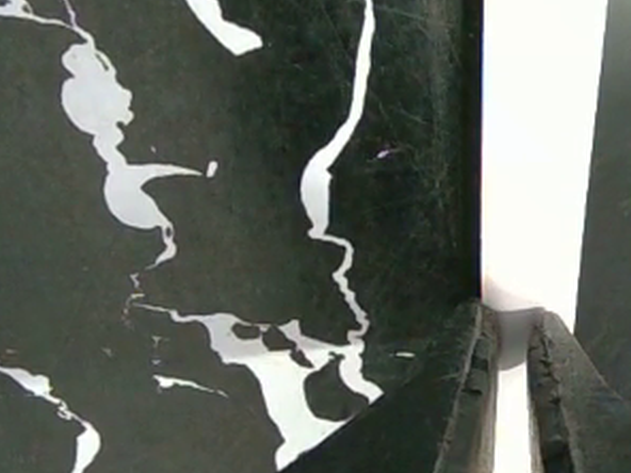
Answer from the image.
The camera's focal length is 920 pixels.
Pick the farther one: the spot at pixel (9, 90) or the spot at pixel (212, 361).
The spot at pixel (212, 361)
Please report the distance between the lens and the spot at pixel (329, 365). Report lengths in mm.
156 millimetres
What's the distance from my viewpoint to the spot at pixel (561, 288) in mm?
144 millimetres
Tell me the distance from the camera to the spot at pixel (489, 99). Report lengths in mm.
125 millimetres
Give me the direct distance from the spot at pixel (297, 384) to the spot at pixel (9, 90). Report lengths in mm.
64 millimetres
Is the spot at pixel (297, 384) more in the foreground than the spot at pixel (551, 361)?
No
